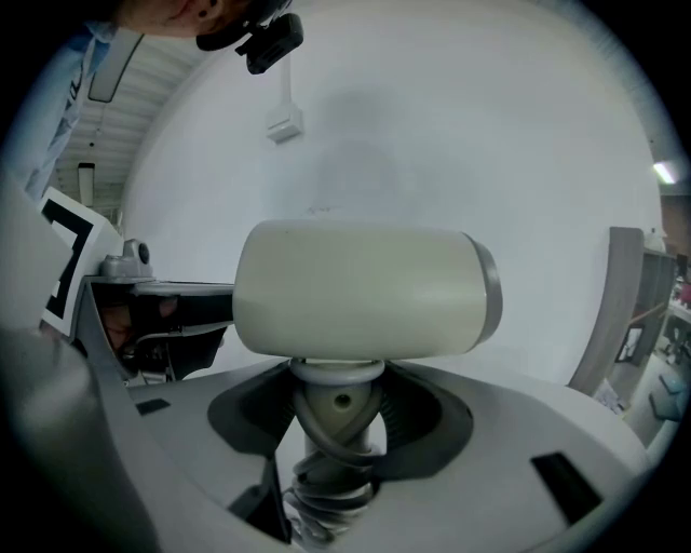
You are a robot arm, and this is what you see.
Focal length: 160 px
Operator: Need depth of the spot at [346, 278] from the camera. (Unit: centimetres) Round it.
Robot: ~6cm
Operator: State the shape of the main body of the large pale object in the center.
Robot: It is roughly cylindrical.
Operator: I want to know how far the spot at [305, 339] is from the camera. (Unit: centimetres) Round it.
Robot: ~6cm
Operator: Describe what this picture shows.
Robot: A fisheye view shows a pale cream hair dryer with a coiled cord held at the gripper, with a white wall behind it and part of a person at the upper left.
Operator: In terms of distance to the camera, which is greater: the point at [361, 287] or the spot at [235, 152]?
Robot: The spot at [235, 152]
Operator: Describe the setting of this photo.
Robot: It is an indoor room with a plain white wall and ceiling lights.
